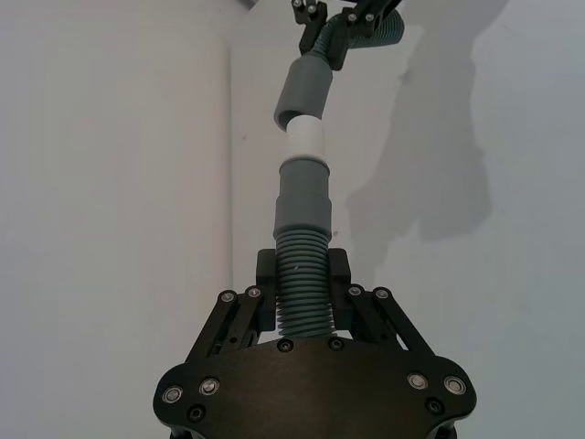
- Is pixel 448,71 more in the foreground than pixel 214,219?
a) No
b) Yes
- b) Yes
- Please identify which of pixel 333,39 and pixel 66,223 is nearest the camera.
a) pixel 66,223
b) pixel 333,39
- b) pixel 333,39
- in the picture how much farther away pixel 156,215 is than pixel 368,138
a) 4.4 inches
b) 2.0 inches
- a) 4.4 inches
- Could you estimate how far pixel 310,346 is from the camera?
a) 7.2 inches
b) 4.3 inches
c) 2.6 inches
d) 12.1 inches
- b) 4.3 inches
